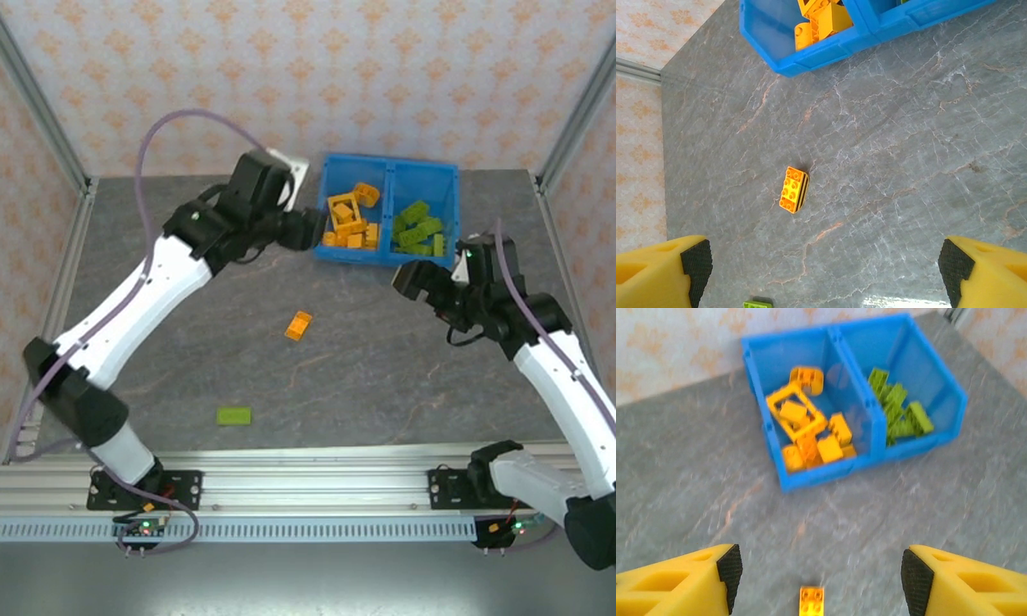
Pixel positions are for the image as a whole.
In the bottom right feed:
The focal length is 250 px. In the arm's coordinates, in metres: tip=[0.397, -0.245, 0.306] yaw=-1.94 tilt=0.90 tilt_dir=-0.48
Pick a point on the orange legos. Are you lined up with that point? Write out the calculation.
Orange legos: pixel (821, 446)
Going straight down, the gripper lands at: (796, 574)
Offset right in the picture ≈ 0.033 m
Offset up in the picture ≈ 0.186 m
Picture right, in the arm's axes = (cos(yaw), sin(yaw)) = (cos(-1.94), sin(-1.94)) = (-0.361, -0.933)
Picture up, in the arm's axes = (-sin(yaw), cos(yaw)) = (0.933, -0.361)
Move = offset right × picture right + offset up × picture up = 0.033 × (-0.361, -0.933) + 0.186 × (0.933, -0.361) = (0.162, -0.098) m
Goal = tip + move = (0.397, -0.245) + (0.162, -0.098) = (0.559, -0.343) m
Distance to move = √(0.162² + (-0.098)²) = 0.189 m
Lined up (within 0.02 m)? 0.189 ≥ 0.02, so no
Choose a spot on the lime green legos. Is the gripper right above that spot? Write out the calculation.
Lime green legos: pixel (898, 417)
Going straight down, the gripper lands at: (796, 574)
Offset right in the picture ≈ 0.175 m
Offset up in the picture ≈ 0.257 m
Picture right, in the arm's axes = (cos(yaw), sin(yaw)) = (cos(-1.94), sin(-1.94)) = (-0.361, -0.933)
Picture up, in the arm's axes = (-sin(yaw), cos(yaw)) = (0.933, -0.361)
Move = offset right × picture right + offset up × picture up = 0.175 × (-0.361, -0.933) + 0.257 × (0.933, -0.361) = (0.177, -0.256) m
Goal = tip + move = (0.397, -0.245) + (0.177, -0.256) = (0.574, -0.501) m
Distance to move = √(0.177² + (-0.256)²) = 0.311 m
Lined up (within 0.02 m)? 0.311 ≥ 0.02, so no
